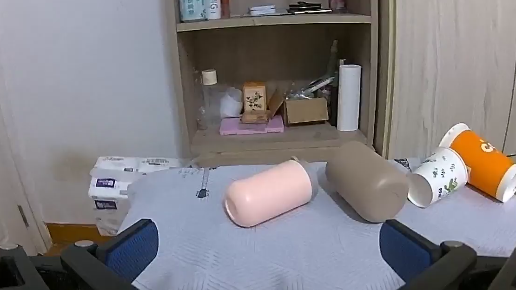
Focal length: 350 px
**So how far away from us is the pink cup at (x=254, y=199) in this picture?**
415 millimeters

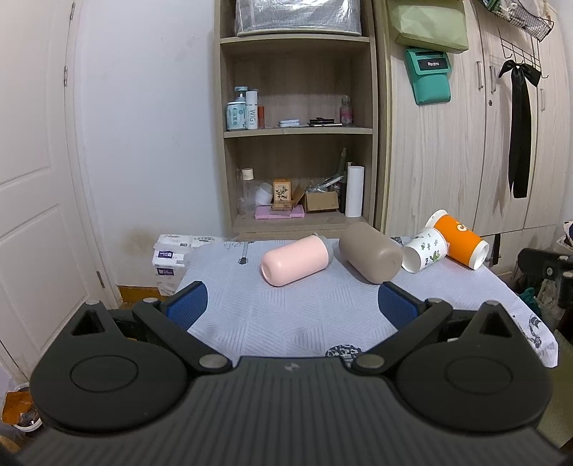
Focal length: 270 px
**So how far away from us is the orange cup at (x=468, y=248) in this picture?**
429 millimeters

